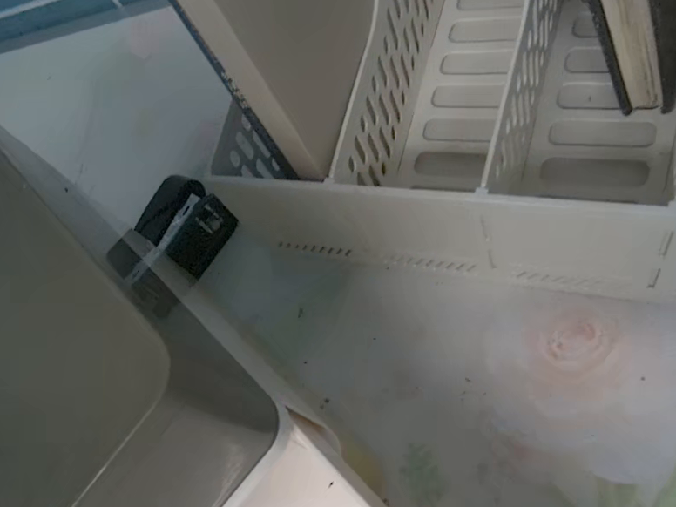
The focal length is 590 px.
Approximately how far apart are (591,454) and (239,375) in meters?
0.205

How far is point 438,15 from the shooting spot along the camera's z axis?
1.470ft

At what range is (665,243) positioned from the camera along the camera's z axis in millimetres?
280

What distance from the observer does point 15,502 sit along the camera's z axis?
0.543 feet

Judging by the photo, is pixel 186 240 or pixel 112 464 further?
pixel 186 240

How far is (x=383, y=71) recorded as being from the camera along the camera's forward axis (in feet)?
1.227

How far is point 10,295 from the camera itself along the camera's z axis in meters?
0.199

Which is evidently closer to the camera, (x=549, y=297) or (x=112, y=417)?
(x=112, y=417)

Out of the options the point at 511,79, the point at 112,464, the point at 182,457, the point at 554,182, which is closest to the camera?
the point at 112,464

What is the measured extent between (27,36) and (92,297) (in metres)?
0.565

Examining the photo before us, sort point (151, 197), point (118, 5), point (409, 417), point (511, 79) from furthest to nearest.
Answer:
point (118, 5) > point (151, 197) > point (409, 417) > point (511, 79)

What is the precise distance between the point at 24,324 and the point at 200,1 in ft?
0.429

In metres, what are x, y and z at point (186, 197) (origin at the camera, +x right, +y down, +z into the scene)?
(-0.112, -0.035, 0.442)

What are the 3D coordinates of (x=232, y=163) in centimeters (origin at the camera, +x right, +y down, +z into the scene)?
(-6.4, -4.6, 36.0)

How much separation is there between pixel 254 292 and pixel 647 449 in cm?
25.8

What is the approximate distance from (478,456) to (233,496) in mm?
170

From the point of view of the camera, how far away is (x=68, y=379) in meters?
0.177

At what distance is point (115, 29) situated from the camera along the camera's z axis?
59.6cm

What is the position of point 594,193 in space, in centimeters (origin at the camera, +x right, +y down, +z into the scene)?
(14.8, -2.8, 36.3)

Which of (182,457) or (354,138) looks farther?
(354,138)

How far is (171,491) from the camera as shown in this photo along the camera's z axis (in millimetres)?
174

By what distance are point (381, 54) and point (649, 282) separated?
188 mm

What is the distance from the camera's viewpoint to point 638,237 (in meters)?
0.282
